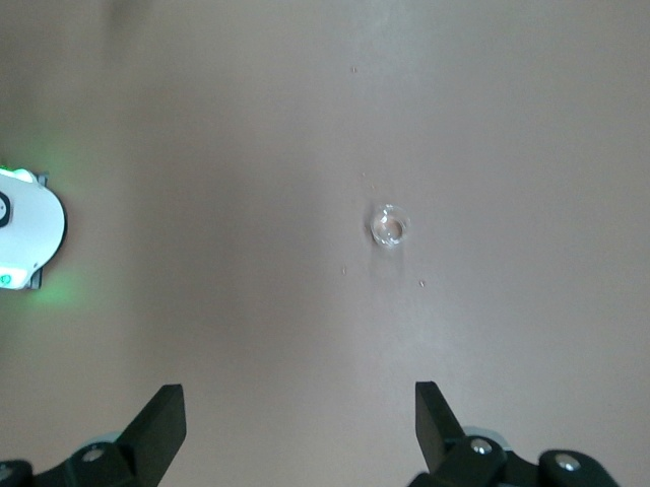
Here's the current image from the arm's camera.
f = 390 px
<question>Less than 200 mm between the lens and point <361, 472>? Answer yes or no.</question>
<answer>No</answer>
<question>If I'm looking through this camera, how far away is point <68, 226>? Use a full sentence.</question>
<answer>The distance from the camera to point <68, 226> comes out to 628 mm.</answer>
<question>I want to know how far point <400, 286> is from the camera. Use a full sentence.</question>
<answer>Relative to the camera, point <400, 286> sits at a depth of 559 mm.</answer>
